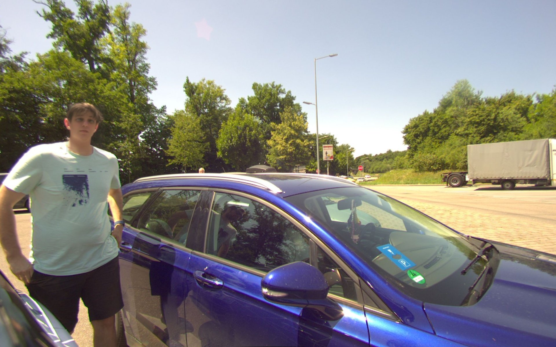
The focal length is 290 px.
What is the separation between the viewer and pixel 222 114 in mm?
57201

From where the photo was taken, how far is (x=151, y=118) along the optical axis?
40.3 meters

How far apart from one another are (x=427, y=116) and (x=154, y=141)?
41.9 meters

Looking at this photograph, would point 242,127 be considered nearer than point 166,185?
No

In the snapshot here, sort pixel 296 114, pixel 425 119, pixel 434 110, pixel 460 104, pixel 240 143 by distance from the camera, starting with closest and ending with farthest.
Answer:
pixel 296 114 → pixel 240 143 → pixel 460 104 → pixel 425 119 → pixel 434 110

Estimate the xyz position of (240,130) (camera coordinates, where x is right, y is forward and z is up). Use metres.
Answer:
(-4.04, 34.97, 4.98)

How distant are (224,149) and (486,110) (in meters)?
31.7

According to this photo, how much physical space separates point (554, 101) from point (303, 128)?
33.0 meters

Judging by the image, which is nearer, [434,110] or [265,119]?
[434,110]

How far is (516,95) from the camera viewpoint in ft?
142

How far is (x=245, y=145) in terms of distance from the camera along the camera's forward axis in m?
34.8

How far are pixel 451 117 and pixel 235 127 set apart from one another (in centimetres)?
3595

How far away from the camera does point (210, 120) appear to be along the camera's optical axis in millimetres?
44609

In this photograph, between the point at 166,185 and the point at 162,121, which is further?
the point at 162,121

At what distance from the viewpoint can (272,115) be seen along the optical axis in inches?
2825

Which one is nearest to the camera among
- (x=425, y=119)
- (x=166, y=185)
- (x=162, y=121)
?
(x=166, y=185)

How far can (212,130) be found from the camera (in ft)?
150

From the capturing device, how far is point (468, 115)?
3870 cm

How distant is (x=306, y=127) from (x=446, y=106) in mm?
36749

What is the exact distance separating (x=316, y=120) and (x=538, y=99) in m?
31.8

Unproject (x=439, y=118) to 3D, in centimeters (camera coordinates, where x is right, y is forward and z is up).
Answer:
(2674, 4663, 848)

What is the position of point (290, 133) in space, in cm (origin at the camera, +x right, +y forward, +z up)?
(138, 2368, 309)

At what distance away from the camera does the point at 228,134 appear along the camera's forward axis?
35.1m
